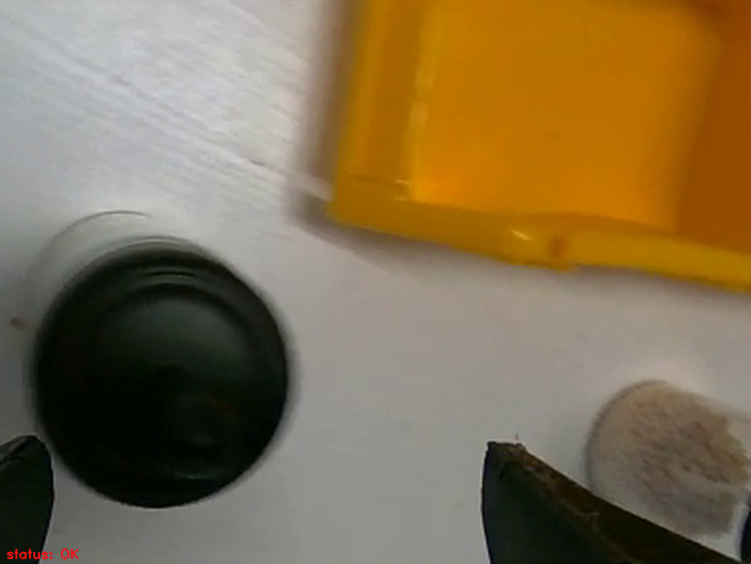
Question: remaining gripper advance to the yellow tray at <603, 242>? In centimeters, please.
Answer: Looks like 10.2 cm.

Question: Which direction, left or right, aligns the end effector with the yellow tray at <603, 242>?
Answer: Looks like right.

